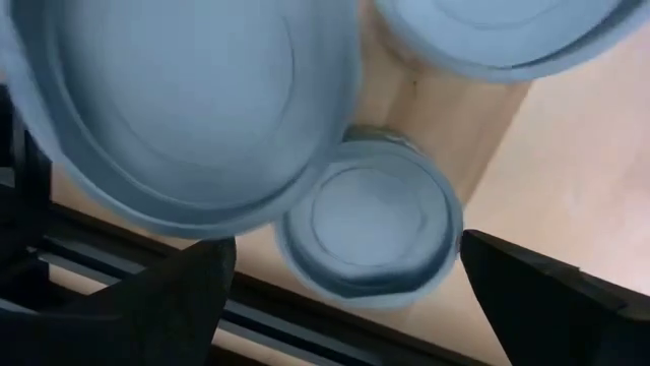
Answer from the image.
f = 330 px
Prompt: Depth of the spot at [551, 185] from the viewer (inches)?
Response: 5 in.

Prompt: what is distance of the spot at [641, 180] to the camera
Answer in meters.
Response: 0.12 m.

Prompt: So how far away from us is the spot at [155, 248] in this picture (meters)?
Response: 0.16 m.

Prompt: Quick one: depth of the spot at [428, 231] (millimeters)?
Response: 116 mm.

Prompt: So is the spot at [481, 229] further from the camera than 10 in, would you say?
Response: No.

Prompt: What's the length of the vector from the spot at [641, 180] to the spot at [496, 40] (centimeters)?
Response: 10 cm.

